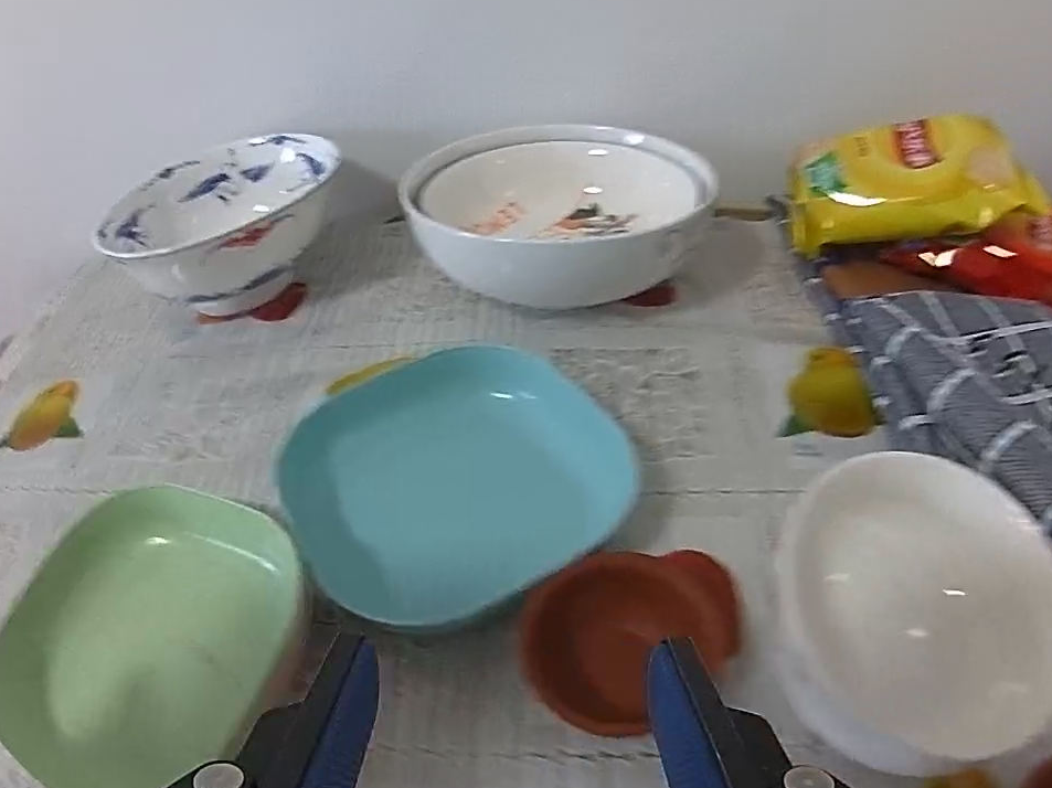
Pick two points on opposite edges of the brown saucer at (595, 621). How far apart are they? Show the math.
Physical size ≈ 7.7 cm
Edge pixels: (520, 646), (738, 642)
Size in pixels = √((738 - 520)² + (646 - 642)²) = 218 px
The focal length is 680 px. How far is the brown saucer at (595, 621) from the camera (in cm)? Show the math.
Depth = focal length × physical size / size in pixels = 680 × 7.7 / 218 = 24.0 cm
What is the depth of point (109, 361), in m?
0.41
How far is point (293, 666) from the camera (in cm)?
23.4
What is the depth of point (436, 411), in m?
0.34
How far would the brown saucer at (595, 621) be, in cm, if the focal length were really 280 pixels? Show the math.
Depth = focal length × physical size / size in pixels = 280 × 7.7 / 218 = 9.9 cm
